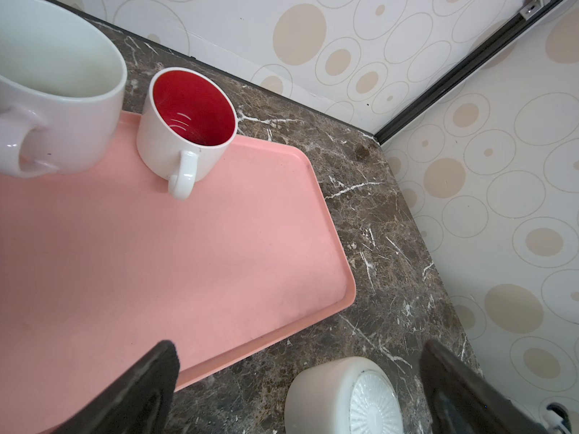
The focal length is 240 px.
How far into the scene is the spot at pixel (362, 322), counting from the camera?
It's roughly 37.4 cm from the lens.
From this vantage point, how far off is the spot at pixel (178, 277)?
I'd say 24.6 cm.
Find out if the spot at pixel (300, 163) is farther than 100 cm from the camera
(yes/no)
No
